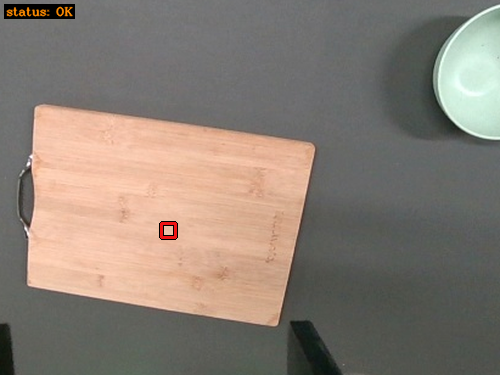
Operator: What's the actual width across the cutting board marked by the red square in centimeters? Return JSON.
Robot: {"value_cm": 32.4}
